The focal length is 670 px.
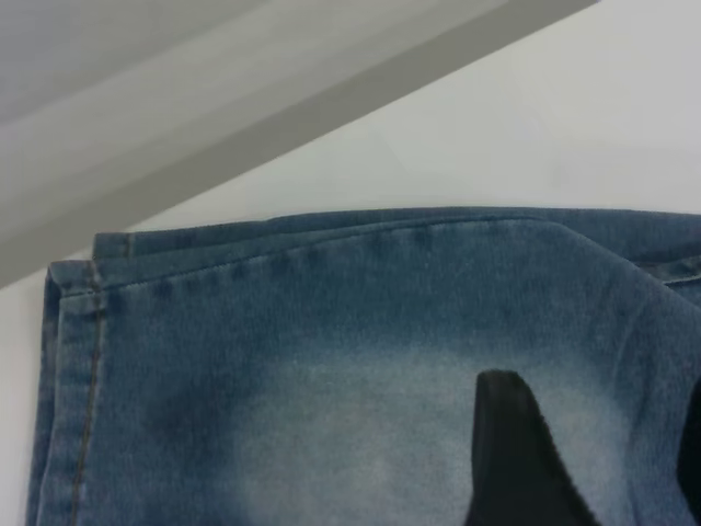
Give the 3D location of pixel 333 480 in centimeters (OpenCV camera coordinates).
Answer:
(-1.1, 9.3, 29.7)

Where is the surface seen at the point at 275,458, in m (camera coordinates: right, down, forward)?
(-0.036, 0.083, 0.298)

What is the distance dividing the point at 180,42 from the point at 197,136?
6.3 centimetres

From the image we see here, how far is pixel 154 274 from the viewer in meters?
0.317

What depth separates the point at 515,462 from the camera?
3.62 inches

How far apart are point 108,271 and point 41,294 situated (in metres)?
0.032

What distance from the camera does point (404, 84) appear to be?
420 millimetres

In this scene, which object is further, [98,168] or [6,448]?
[98,168]

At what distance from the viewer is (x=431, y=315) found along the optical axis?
1.065 ft

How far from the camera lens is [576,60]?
401mm

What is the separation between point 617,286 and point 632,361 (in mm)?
38

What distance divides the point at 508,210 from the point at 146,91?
199 mm

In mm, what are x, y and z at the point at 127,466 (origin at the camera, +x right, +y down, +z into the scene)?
(-98, 84, 289)

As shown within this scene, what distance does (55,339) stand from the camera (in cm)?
30.4

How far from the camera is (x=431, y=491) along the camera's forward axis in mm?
303

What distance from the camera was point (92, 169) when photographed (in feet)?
1.199

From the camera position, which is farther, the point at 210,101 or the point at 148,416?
the point at 210,101

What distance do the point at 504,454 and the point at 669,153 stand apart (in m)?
0.349

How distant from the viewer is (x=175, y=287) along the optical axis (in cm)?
31.3

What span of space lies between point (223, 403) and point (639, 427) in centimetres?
19.9
